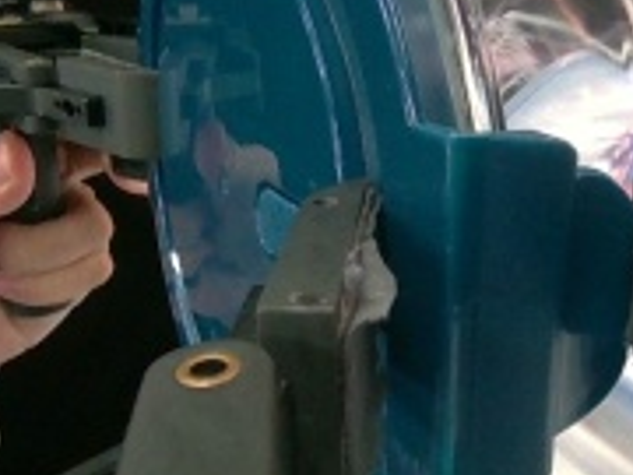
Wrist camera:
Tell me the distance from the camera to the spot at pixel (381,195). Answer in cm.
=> about 10.0 centimeters
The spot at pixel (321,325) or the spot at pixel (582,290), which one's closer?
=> the spot at pixel (321,325)
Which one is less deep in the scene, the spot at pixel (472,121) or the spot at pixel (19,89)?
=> the spot at pixel (472,121)
